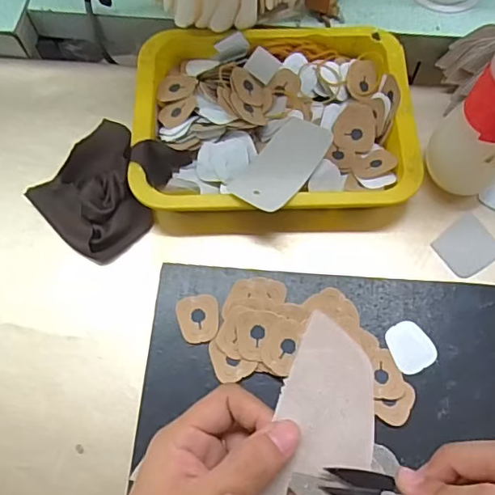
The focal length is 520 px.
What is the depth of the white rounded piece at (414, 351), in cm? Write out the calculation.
Edges: (396, 323), (424, 369)
Physical size ≈ 4.2 cm
Apparent size = √((424 − 396)² + (369 − 323)²) = 54 px
Depth = focal length × physical size / apparent size = 520 × 4.2 / 54 = 40.4 cm
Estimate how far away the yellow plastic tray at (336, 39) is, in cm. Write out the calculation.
Edges: (131, 128), (417, 126)
Physical size ≈ 26.7 cm
Apparent size = √((417 − 131)² + (128 − 126)²) = 286 px
Depth = focal length × physical size / apparent size = 520 × 26.7 / 286 = 48.5 cm
